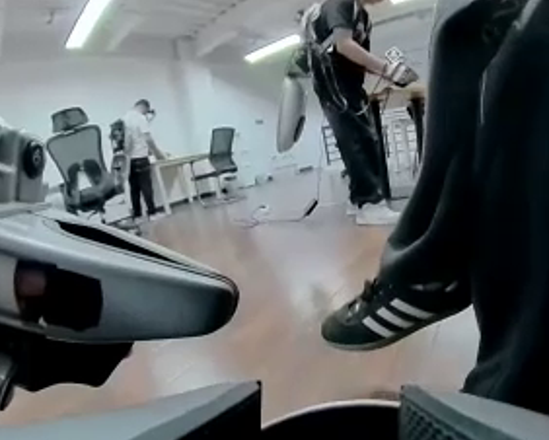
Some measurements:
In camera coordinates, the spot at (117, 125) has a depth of 336 cm.
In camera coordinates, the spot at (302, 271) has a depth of 103 cm.
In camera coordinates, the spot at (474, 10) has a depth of 19 cm.
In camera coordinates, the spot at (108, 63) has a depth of 383 cm.
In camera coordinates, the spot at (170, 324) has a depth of 10 cm.
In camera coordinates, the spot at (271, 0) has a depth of 353 cm.
